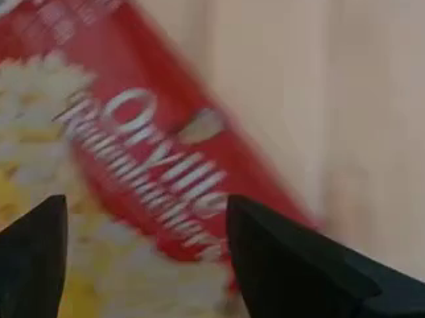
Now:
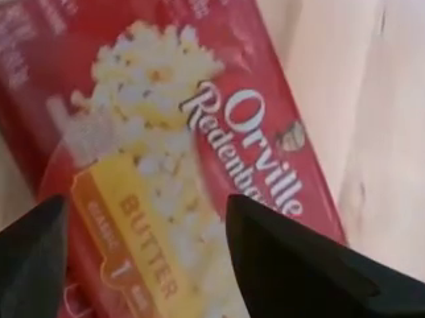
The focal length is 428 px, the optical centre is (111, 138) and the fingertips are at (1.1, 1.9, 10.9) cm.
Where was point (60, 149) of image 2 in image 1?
out of view
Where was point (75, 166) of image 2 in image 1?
out of view
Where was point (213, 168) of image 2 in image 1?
[96, 169]
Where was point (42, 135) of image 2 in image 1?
out of view
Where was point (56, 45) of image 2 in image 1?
out of view
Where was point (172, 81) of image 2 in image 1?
[43, 100]
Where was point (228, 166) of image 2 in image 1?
[115, 166]
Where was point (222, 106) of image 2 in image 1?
[100, 111]
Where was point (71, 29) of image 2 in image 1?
out of view
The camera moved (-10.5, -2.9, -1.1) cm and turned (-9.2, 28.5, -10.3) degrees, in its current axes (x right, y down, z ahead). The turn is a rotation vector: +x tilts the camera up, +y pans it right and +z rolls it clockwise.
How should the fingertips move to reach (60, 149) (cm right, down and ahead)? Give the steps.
Same point in image 1: out of view, so can't triangulate
Estimated depth: about 11.7 cm
Right of the camera = (x - centre x) * depth / focal length = (60 - 111) * 11.7 / 428 = -1.4 cm
Down from the camera = (y - centre y) * depth / focal length = (149 - 138) * 11.7 / 428 = 0.3 cm
Offset = (right, down, depth) - fingertips = (-1.4, 0.3, 11.7) - (1.1, 1.9, 10.9) = (-2.5, -1.6, 0.8) cm
Between the fingers? maybe
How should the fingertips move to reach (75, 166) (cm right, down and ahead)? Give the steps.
Same point in image 1: out of view, so can't triangulate
Estimated depth: about 11.8 cm
Right of the camera = (x - centre x) * depth / focal length = (75 - 111) * 11.8 / 428 = -1.0 cm
Down from the camera = (y - centre y) * depth / focal length = (166 - 138) * 11.8 / 428 = 0.8 cm
Offset = (right, down, depth) - fingertips = (-1.0, 0.8, 11.8) - (1.1, 1.9, 10.9) = (-2.1, -1.1, 0.9) cm
Between the fingers? maybe
